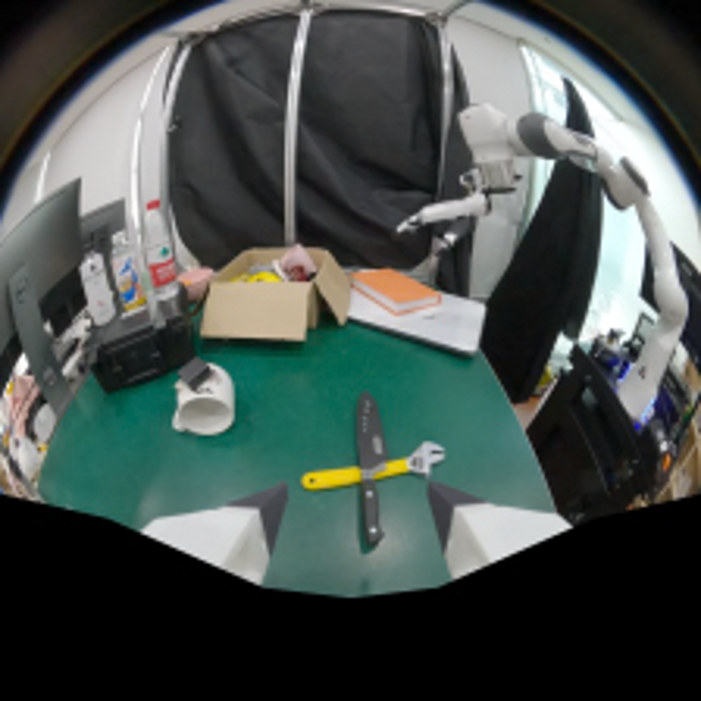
Q: is the spot at pixel (214, 542) behind the spot at pixel (295, 427) depth-wise
A: No
Q: From the camera, how far is the yellow-handled wrench in millimetres? A rough figure will do. Leave out the unit.
A: 344
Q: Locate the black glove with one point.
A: Not visible
Q: Is a white mug visible?
A: Yes
Q: What distance separates the spot at pixel (179, 333) from the camera in millimetres? A rough figure will do. Leave out the unit.
A: 451
Q: Work out how far the black case at pixel (139, 352) is from the camera's viewpoint. Answer in millimetres. A rough figure will do. Leave out the unit.
A: 415
